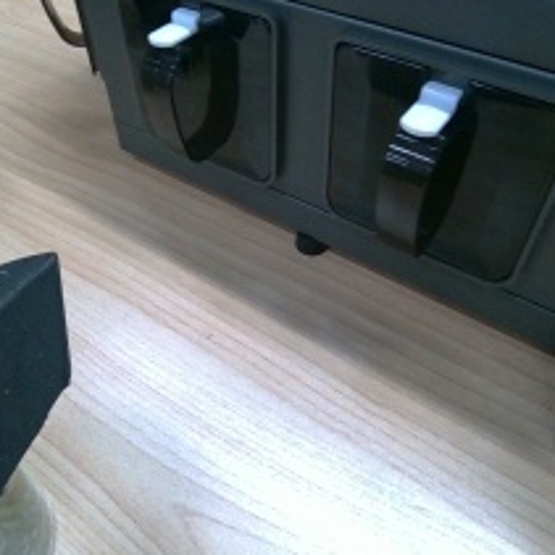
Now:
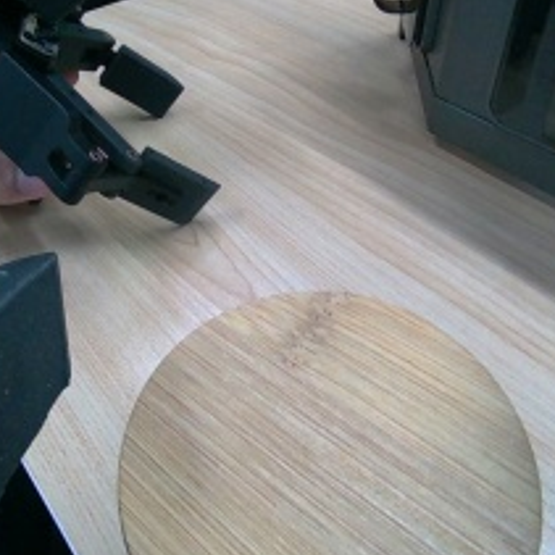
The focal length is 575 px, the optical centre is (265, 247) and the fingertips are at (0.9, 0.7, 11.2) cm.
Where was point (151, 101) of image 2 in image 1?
out of view
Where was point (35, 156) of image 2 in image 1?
out of view
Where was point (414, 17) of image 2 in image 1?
[92, 52]
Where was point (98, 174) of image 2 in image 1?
out of view
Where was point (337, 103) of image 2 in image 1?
[53, 131]
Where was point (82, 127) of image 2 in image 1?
out of view
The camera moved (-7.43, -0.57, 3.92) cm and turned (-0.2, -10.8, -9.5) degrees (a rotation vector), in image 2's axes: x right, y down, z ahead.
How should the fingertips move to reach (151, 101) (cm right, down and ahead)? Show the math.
Same point in image 1: out of view, so can't triangulate
Depth ≈ 25.8 cm
Right of the camera = (x - centre x) · depth / focal length = (151 - 265) · 25.8 / 575 = -5.1 cm
Down from the camera = (y - centre y) · depth / focal length = (101 - 247) · 25.8 / 575 = -6.6 cm
Offset = (right, down, depth) - fingertips = (-5.1, -6.6, 25.8) - (0.9, 0.7, 11.2) = (-6.0, -7.3, 14.6) cm
Between the fingers? no
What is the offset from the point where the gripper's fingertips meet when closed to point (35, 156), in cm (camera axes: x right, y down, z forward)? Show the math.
Same point in image 1: out of view, so can't triangulate
Depth ≈ 16.7 cm
Right of the camera = (x - centre x) · depth / focal length = (35 - 265) · 16.7 / 575 = -6.7 cm
Down from the camera = (y - centre y) · depth / focal length = (156 - 247) · 16.7 / 575 = -2.6 cm
Offset = (right, down, depth) - fingertips = (-6.7, -2.6, 16.7) - (0.9, 0.7, 11.2) = (-7.6, -3.3, 5.5) cm
Between the fingers? no
